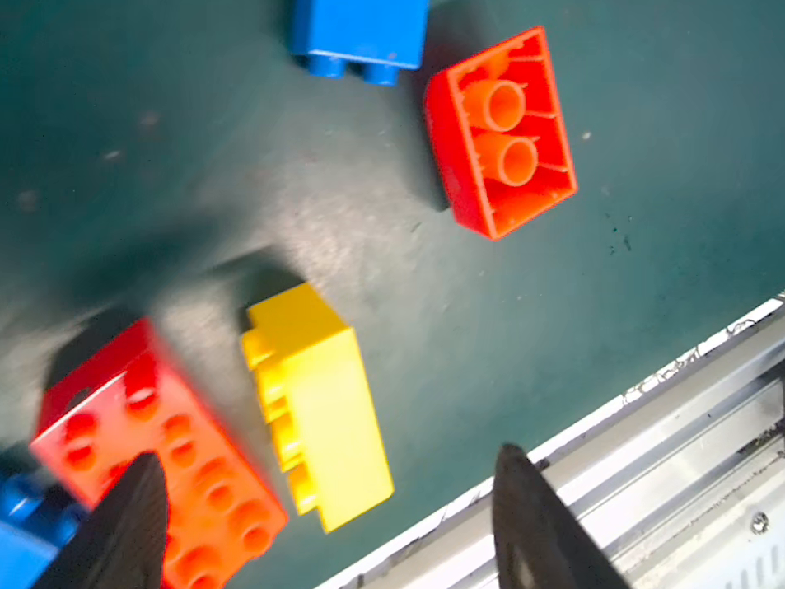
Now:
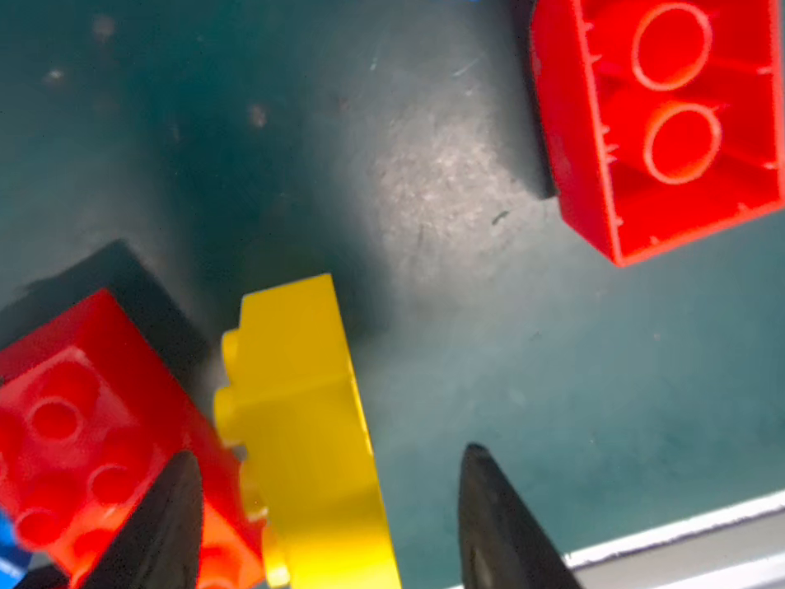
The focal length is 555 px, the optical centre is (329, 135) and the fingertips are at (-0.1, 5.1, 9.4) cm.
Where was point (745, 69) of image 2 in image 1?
[542, 116]
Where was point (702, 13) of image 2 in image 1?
[517, 86]
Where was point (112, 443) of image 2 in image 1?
[175, 424]
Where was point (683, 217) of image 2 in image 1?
[525, 206]
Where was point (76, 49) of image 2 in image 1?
[128, 136]
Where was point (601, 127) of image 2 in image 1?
[475, 155]
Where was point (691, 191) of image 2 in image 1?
[526, 190]
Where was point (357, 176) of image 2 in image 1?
[322, 209]
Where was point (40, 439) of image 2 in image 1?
[130, 425]
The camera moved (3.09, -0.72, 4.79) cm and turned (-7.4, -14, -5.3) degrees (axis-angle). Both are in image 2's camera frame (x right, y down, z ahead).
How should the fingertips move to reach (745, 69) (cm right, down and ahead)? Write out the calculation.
In image 1: (542, 116)
Lens distortion: small, but non-square pixels can throw off triangulation
Depth by eye ≈ 8.9 cm
Right of the camera = (x − centre x) × depth / focal length = (745 − 329) × 8.9 / 555 = 6.7 cm
Down from the camera = (y − centre y) × depth / focal length = (69 − 135) × 8.9 / 555 = -1.1 cm
From the fingertips = (right, down, depth) − fingertips = (6.7, -1.1, 8.9) − (-0.1, 5.1, 9.4) = (6.8, -6.2, -0.5) cm
Between the fingers? no
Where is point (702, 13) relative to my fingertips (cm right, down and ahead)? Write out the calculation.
In image 1: (517, 86)
Lens distortion: small, but non-square pixels can throw off triangulation
Depth by eye ≈ 9.2 cm
Right of the camera = (x − centre x) × depth / focal length = (702 − 329) × 9.2 / 555 = 6.2 cm
Down from the camera = (y − centre y) × depth / focal length = (13 − 135) × 9.2 / 555 = -2.0 cm
From the fingertips = (right, down, depth) − fingertips = (6.2, -2.0, 9.2) − (-0.1, 5.1, 9.4) = (6.3, -7.1, -0.2) cm
Between the fingers? no
